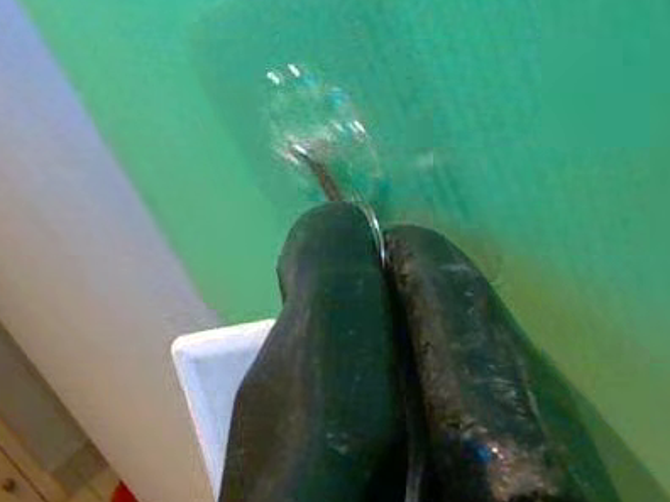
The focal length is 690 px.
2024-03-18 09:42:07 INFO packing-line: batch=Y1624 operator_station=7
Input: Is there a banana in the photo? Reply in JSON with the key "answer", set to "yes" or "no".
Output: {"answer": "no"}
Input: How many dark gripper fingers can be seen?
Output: Two fingers
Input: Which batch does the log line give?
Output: The log line gives the batch as Y1624.
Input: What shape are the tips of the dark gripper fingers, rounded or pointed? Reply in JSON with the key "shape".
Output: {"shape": "rounded"}
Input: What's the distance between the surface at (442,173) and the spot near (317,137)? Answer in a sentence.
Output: In the real scene, the surface at (442,173) and the spot near (317,137) are separated by 2.3 centimetres, point to point.
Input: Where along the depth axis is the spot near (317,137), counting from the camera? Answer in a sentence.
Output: The spot near (317,137) lies at roughly 11.2 centimetres from the camera.
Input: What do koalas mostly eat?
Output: Koalas mostly eat eucalyptus leaves.
